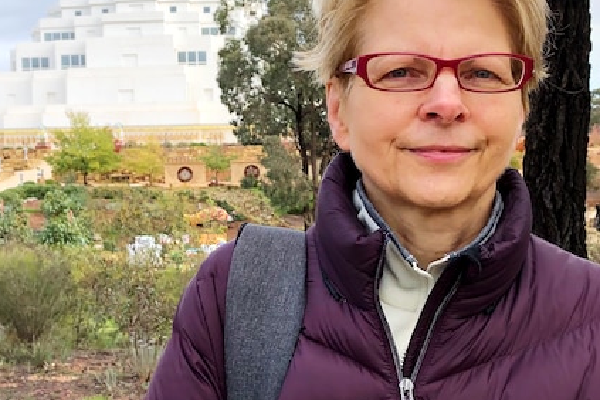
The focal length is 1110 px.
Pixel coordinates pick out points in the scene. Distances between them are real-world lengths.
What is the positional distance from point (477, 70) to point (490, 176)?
0.14 metres

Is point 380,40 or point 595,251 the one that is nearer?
point 380,40

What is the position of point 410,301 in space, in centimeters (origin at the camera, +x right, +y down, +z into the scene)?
(14, 13, 139)

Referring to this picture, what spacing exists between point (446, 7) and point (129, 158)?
29.3m

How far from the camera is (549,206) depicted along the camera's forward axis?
11.2 feet

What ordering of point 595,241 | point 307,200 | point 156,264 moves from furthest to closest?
point 307,200
point 595,241
point 156,264

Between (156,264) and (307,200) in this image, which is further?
(307,200)

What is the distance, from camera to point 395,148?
141cm

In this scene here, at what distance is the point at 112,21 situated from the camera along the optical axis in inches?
1759

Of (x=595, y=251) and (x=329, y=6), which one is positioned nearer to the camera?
(x=329, y=6)

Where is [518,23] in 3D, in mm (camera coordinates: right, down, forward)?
(279, -225, 1416)

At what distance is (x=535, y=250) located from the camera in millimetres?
1425

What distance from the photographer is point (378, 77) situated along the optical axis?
140cm

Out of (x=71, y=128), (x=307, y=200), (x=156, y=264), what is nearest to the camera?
(x=156, y=264)

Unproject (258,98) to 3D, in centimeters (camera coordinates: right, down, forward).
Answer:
(-71, -175, 1915)

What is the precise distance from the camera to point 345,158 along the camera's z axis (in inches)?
59.2

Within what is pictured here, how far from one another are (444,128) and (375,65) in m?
0.12

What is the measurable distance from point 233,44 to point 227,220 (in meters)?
3.63

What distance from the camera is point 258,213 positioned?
23039 millimetres

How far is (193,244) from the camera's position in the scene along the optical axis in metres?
12.2

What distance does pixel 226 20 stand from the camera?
67.2ft

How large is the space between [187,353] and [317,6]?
489mm

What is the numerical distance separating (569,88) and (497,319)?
2.17 meters
